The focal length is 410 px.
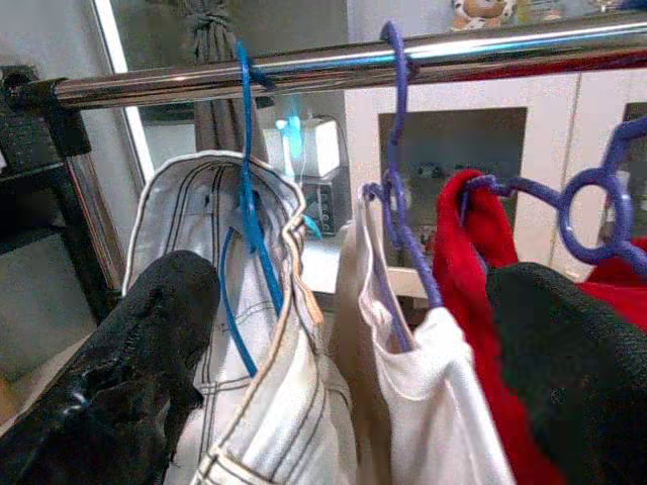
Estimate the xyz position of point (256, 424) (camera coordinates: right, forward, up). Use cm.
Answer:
(-2.6, 15.5, -7.0)

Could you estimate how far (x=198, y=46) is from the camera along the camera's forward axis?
1.085 meters

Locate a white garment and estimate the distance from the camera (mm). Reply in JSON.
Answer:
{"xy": [430, 403], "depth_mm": 153}

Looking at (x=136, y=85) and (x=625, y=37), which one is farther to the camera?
(x=136, y=85)

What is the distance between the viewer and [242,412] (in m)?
0.156

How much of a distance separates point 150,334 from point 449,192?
27.0 cm

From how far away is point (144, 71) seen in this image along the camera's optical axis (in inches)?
10.55

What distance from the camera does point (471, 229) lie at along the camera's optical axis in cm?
31.3

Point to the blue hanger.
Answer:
[245, 216]

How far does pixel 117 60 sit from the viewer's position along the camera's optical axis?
49.60 inches

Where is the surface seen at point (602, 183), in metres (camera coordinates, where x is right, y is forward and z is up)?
(0.129, 0.191, 0.026)

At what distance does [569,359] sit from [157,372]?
72 millimetres

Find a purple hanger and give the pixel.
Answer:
[397, 216]

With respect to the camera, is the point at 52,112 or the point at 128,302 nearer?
the point at 128,302

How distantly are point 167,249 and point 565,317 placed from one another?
0.994 feet

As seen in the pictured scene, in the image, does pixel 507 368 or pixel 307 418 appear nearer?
pixel 507 368

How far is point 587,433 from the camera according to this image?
0.221 ft

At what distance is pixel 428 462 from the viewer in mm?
159

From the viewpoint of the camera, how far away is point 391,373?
178mm

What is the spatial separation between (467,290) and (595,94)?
0.552 metres
